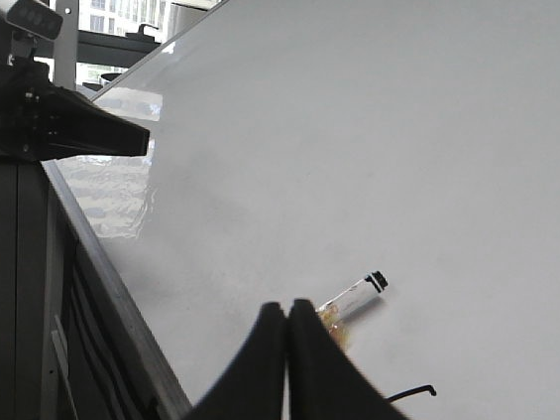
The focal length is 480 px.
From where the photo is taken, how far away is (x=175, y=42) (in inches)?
36.27

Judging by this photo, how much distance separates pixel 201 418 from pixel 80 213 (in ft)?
2.03

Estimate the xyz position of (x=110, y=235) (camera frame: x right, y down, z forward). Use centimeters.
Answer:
(-20.0, 3.0, 58.0)

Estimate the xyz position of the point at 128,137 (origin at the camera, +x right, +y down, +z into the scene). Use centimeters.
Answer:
(-11.2, -5.4, 36.3)

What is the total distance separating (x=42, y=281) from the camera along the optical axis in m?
1.06

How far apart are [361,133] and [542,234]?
0.21m

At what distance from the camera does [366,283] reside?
14.43 inches

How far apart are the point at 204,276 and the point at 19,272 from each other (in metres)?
0.73

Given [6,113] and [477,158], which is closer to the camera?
[6,113]

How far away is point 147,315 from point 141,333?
0.074 feet

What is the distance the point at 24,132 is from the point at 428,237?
1.018 ft

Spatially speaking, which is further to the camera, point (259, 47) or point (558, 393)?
point (259, 47)

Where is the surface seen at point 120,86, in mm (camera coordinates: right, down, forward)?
(-294, -226, 902)

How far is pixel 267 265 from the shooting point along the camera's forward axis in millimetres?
438

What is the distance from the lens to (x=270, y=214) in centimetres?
48.1

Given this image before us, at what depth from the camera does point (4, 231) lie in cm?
97.3

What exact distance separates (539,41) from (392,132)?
0.16 meters

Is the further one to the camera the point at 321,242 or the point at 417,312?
the point at 321,242

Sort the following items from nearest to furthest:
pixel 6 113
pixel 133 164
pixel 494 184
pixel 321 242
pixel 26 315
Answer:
pixel 6 113
pixel 494 184
pixel 321 242
pixel 133 164
pixel 26 315

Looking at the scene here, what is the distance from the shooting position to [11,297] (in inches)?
41.04

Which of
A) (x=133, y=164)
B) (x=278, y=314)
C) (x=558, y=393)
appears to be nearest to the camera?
(x=278, y=314)

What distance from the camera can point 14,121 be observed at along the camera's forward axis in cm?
34.5

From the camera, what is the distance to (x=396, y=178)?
1.427 ft
